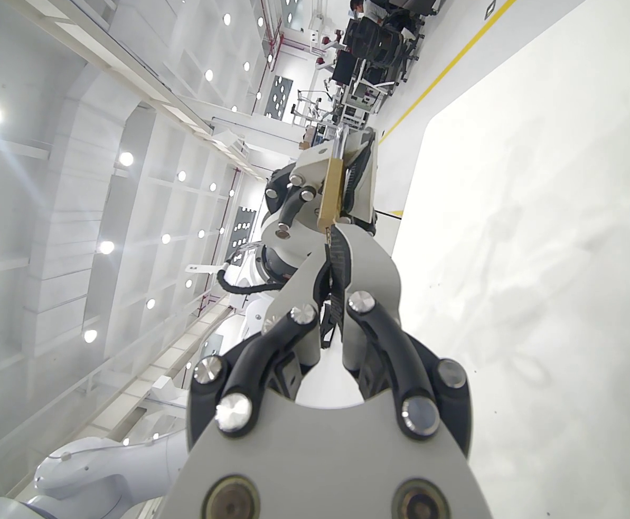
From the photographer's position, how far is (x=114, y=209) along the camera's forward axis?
382.8 centimetres

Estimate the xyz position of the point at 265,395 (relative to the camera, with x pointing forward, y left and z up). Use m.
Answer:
(0.066, 0.012, -0.034)

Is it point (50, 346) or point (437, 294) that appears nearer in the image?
point (437, 294)

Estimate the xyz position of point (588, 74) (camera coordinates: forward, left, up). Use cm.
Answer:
(19.8, -26.1, 17.4)

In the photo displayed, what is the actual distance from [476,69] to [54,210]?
4.699 metres

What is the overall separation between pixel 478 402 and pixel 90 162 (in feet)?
15.089

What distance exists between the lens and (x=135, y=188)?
4.050 metres

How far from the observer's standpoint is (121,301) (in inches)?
174.86

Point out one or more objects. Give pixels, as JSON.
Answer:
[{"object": "key", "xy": [329, 236]}]

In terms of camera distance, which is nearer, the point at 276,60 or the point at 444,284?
the point at 444,284

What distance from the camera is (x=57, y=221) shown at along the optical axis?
3.029 meters

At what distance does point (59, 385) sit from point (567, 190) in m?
5.596

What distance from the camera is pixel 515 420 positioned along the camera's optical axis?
21.7cm

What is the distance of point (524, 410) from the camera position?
211mm

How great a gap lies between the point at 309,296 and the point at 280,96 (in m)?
7.420

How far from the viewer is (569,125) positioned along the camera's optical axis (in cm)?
21.5

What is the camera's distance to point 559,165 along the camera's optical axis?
0.221m

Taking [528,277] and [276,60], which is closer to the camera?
[528,277]
